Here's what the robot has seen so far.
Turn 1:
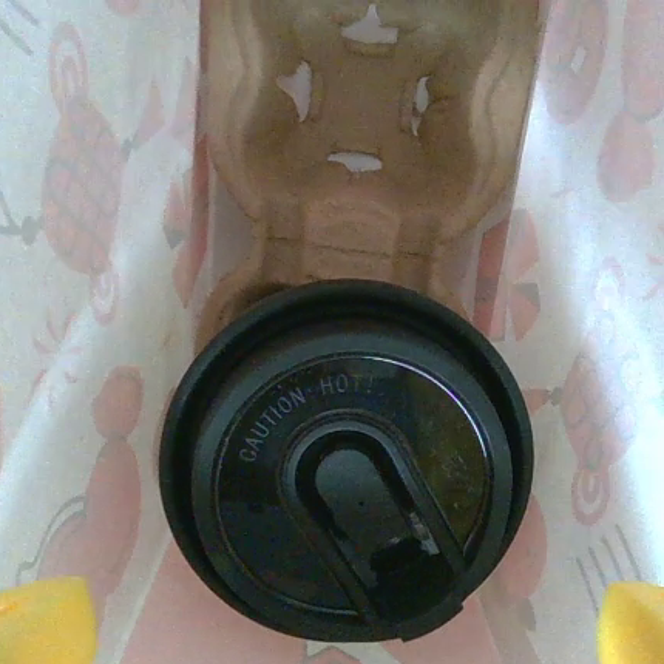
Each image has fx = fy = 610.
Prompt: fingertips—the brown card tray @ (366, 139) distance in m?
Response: Roughly 0.188 m

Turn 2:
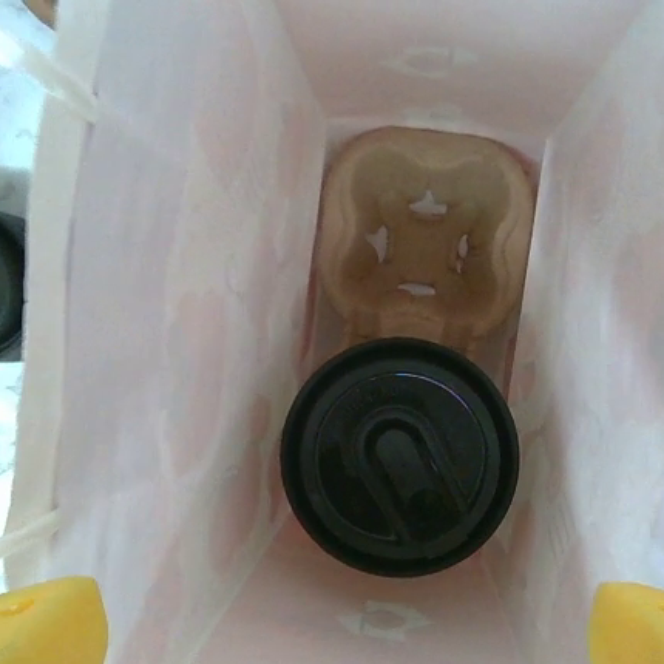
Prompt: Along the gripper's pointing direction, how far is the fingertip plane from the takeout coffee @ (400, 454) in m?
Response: Roughly 0.114 m

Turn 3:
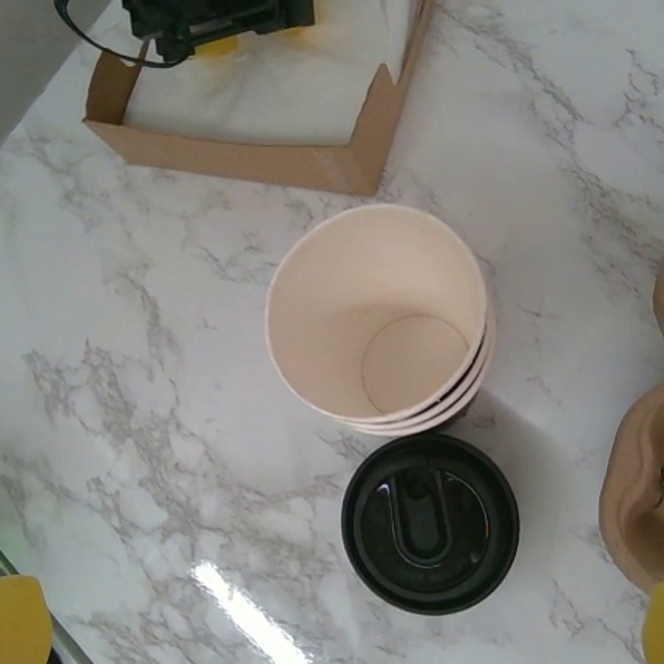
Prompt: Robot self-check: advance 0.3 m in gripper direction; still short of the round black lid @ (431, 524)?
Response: No

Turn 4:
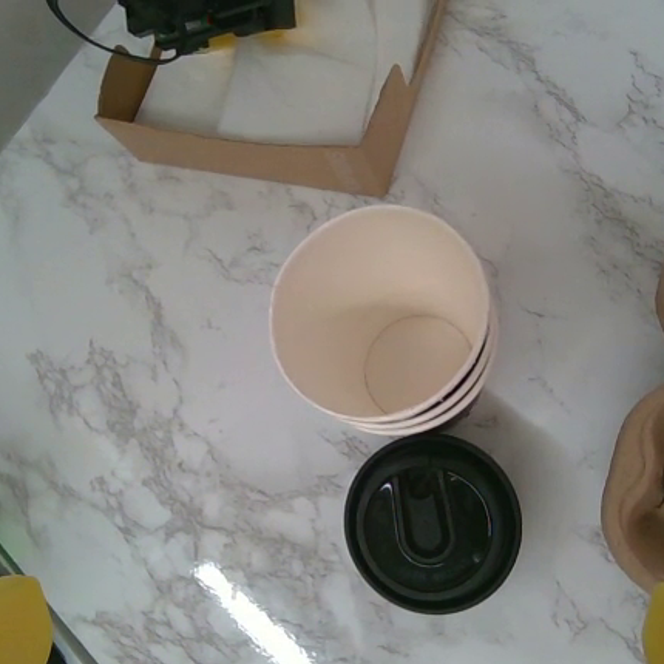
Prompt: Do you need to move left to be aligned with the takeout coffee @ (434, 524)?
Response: No

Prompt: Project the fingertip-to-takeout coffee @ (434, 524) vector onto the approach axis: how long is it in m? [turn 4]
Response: Roughly 0.166 m

